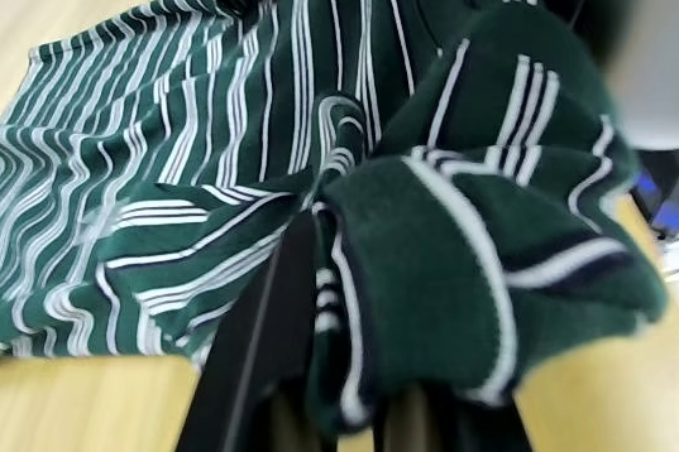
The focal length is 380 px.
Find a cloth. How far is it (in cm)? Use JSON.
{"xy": [378, 78], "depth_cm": 17.1}
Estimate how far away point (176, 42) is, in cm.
27.5
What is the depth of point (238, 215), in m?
0.159
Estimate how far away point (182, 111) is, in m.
0.217
